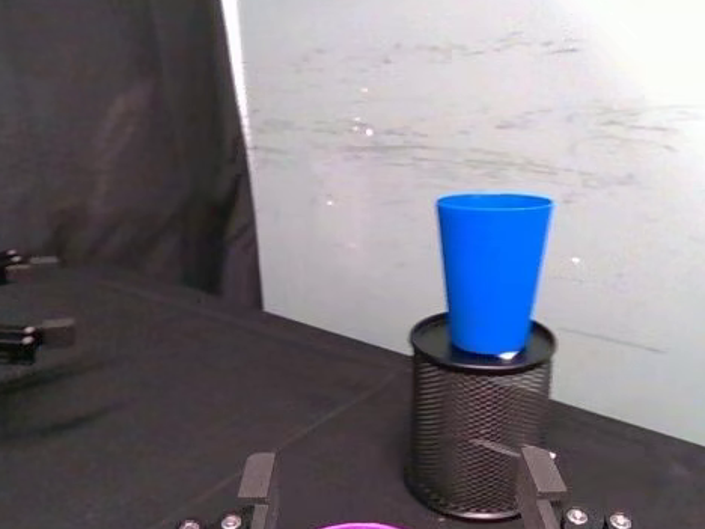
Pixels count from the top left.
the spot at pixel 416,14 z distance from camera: 78.3 centimeters
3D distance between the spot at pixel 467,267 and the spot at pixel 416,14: 57.4 centimeters
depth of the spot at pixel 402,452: 40.5 centimeters
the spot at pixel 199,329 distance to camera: 63.3 centimeters
